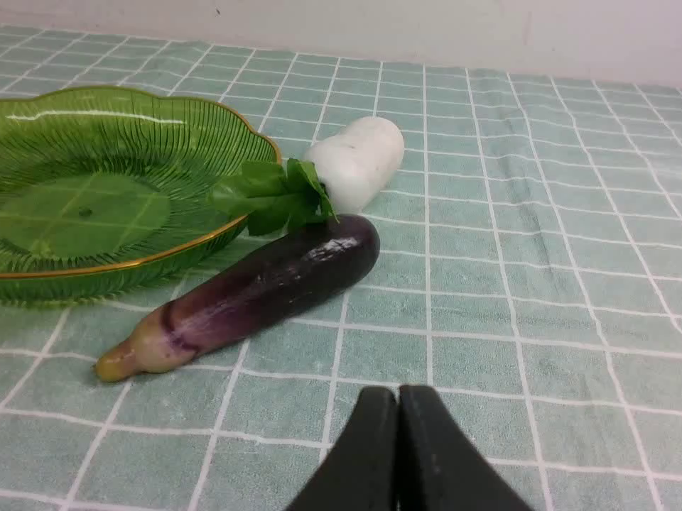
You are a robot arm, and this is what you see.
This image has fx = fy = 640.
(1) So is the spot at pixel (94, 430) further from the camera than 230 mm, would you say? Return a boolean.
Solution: true
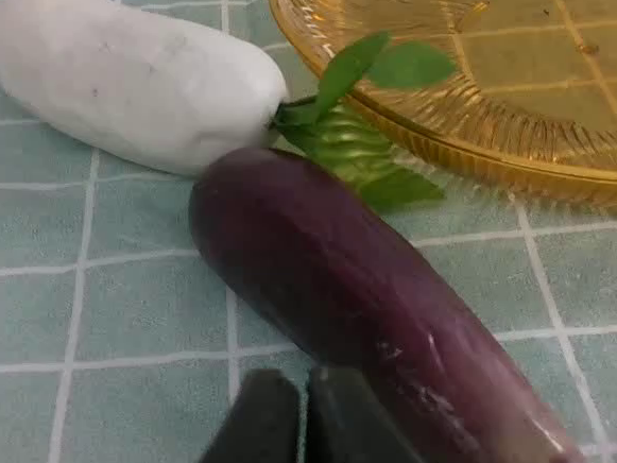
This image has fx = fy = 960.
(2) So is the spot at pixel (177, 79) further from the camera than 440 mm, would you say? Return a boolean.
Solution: false
